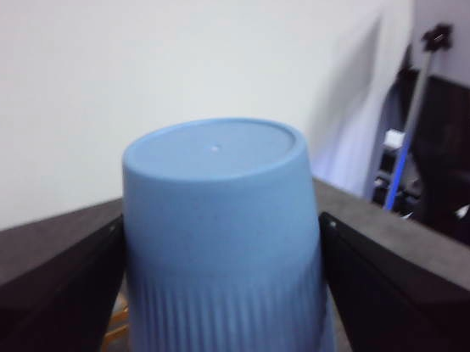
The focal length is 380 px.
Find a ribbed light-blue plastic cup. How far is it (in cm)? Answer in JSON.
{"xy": [226, 275], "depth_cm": 9.8}
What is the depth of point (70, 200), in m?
0.646
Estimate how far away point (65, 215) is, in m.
0.638
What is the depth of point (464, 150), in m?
1.372
